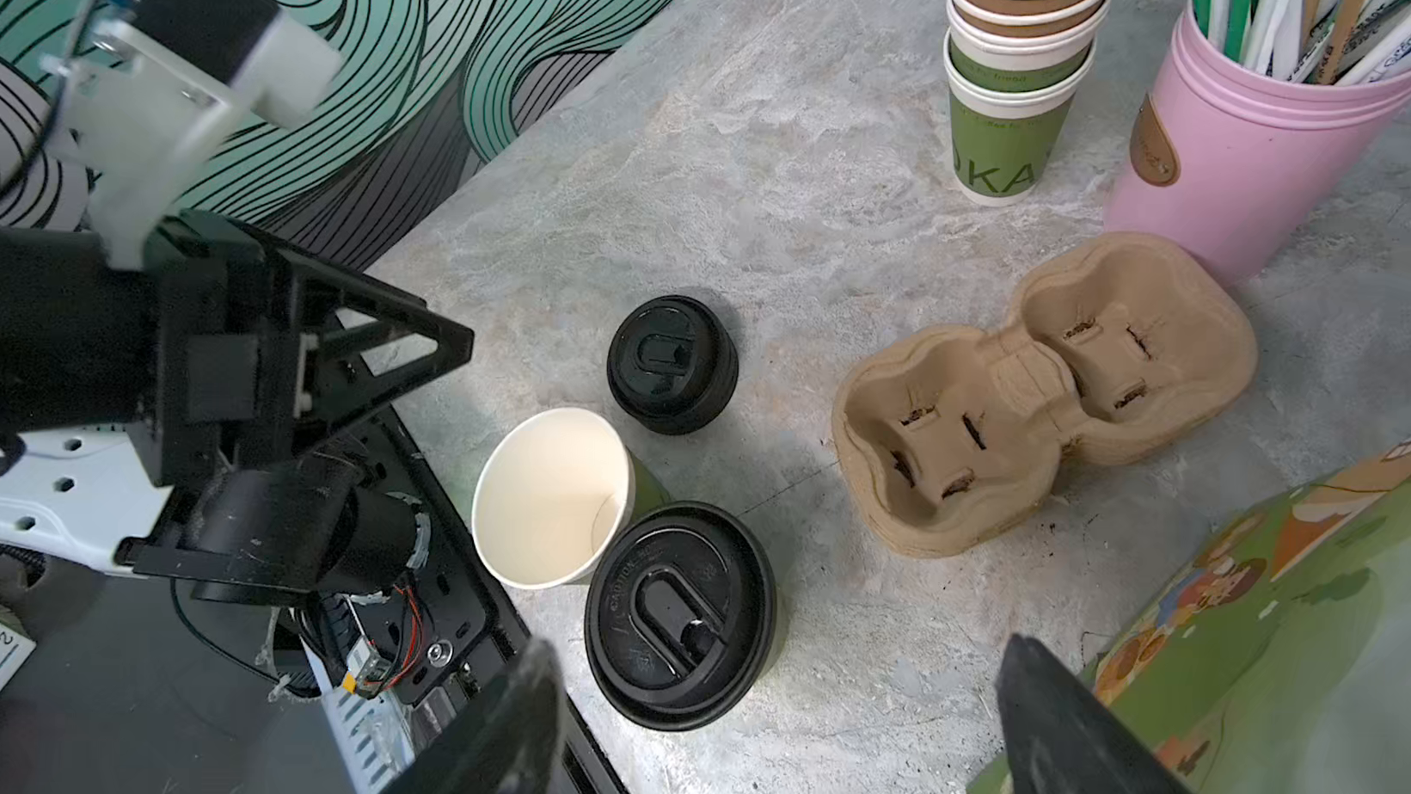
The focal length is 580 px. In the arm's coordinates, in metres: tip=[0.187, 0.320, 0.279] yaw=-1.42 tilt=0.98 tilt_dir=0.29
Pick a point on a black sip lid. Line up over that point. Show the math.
Black sip lid: at (675, 364)
Where the gripper would land: (868, 678)
Error right in the image ~ -0.112 m
Error up in the image ~ 0.176 m
Image right, in the arm's axes = (cos(yaw), sin(yaw)) = (cos(-1.42), sin(-1.42)) = (0.150, -0.989)
Image up, in the arm's axes = (-sin(yaw), cos(yaw)) = (0.989, 0.150)
Move = error right * image right + error up * image up = -0.112 * (0.150, -0.989) + 0.176 * (0.989, 0.150) = (0.157, 0.137) m
Goal = tip + move = (0.187, 0.320) + (0.157, 0.137) = (0.344, 0.457) m
Length of the move = sqrt(0.157**2 + 0.137**2) = 0.208 m
Lined up already (within 0.02 m)? 0.208 >= 0.02, so no
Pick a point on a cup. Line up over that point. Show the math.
Cup: at (566, 486)
Where the gripper would land: (868, 678)
Error right in the image ~ -0.174 m
Error up in the image ~ 0.099 m
Image right, in the arm's axes = (cos(yaw), sin(yaw)) = (cos(-1.42), sin(-1.42)) = (0.150, -0.989)
Image up, in the arm's axes = (-sin(yaw), cos(yaw)) = (0.989, 0.150)
Move = error right * image right + error up * image up = -0.174 * (0.150, -0.989) + 0.099 * (0.989, 0.150) = (0.072, 0.187) m
Goal = tip + move = (0.187, 0.320) + (0.072, 0.187) = (0.259, 0.507) m
Length of the move = sqrt(0.072**2 + 0.187**2) = 0.200 m
Lined up already (within 0.02 m)? 0.200 >= 0.02, so no
